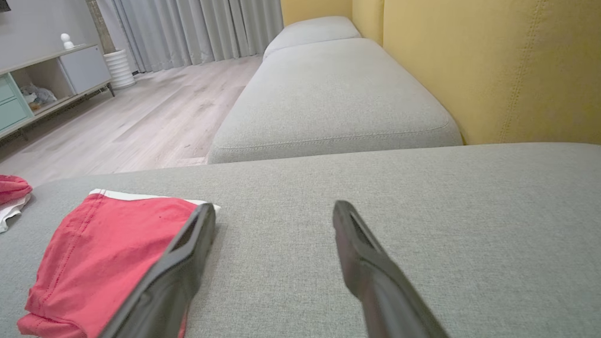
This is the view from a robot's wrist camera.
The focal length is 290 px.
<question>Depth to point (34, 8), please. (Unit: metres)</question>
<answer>Approximately 2.309 metres.</answer>
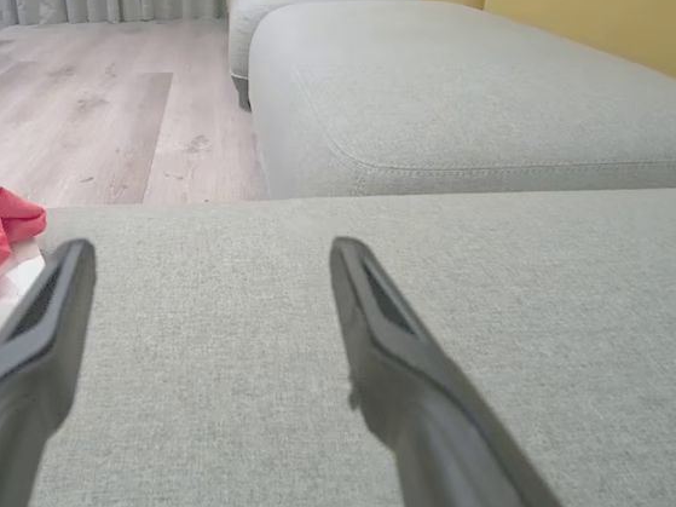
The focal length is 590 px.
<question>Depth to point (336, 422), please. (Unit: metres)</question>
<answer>Approximately 0.247 metres.</answer>
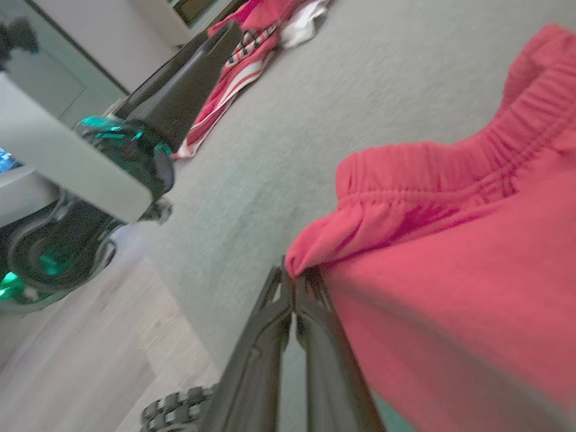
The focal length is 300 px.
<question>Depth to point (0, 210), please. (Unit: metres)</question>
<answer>Approximately 0.138 metres.</answer>
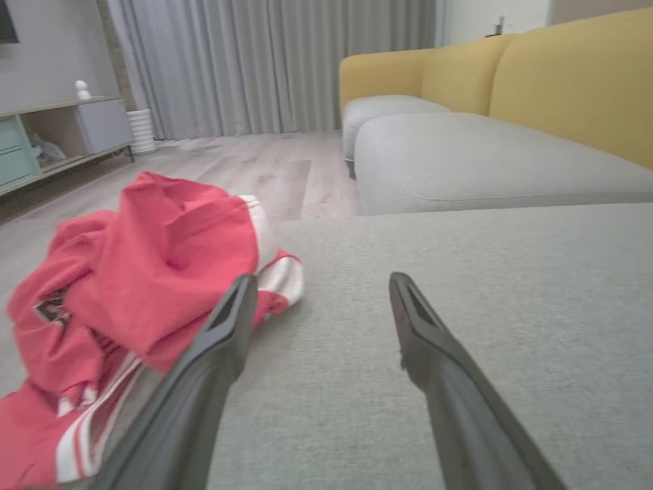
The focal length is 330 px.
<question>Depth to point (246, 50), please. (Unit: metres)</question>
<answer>Approximately 3.355 metres.</answer>
